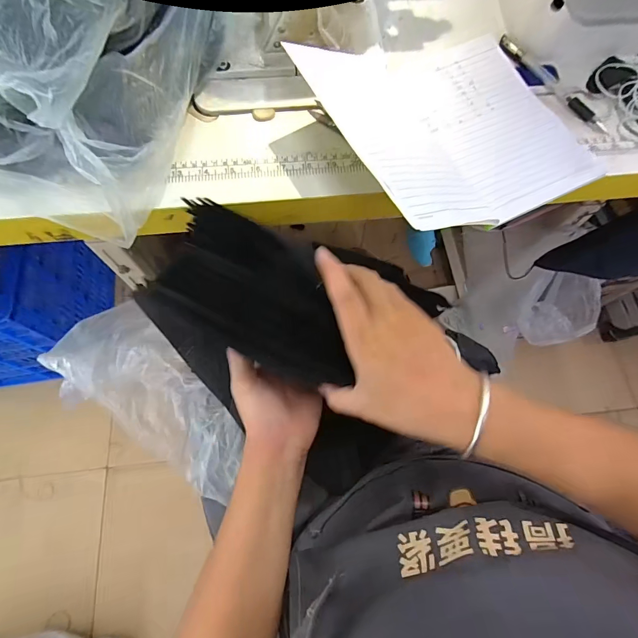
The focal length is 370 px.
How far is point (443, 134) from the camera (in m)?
0.32
